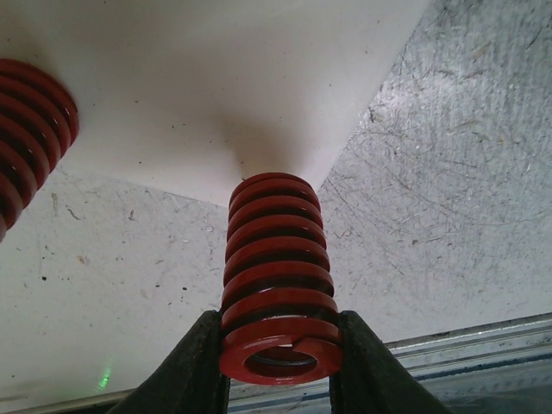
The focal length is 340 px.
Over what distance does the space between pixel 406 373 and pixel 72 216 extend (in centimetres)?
15.2

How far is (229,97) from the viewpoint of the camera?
0.120 m

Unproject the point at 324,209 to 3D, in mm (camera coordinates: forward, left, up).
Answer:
(158, -20, 1)

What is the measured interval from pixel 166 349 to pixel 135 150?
0.164 metres

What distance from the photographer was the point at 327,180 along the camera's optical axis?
0.485 ft

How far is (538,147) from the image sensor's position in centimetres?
14.2

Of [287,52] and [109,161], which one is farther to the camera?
[109,161]

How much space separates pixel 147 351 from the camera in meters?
0.238

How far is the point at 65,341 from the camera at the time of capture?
0.222 m

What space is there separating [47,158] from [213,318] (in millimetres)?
71

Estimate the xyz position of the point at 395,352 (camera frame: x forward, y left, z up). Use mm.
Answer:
(257, -88, -108)

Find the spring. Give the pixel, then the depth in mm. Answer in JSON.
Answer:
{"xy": [277, 259], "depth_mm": 91}

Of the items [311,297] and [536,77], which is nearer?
[311,297]

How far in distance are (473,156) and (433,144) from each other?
0.067 feet

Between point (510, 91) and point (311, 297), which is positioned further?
point (510, 91)

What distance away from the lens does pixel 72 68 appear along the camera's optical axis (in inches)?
4.20

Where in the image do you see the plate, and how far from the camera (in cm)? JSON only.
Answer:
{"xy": [216, 85], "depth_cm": 11.7}

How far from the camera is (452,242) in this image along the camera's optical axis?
0.180 meters

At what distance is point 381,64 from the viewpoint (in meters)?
0.116
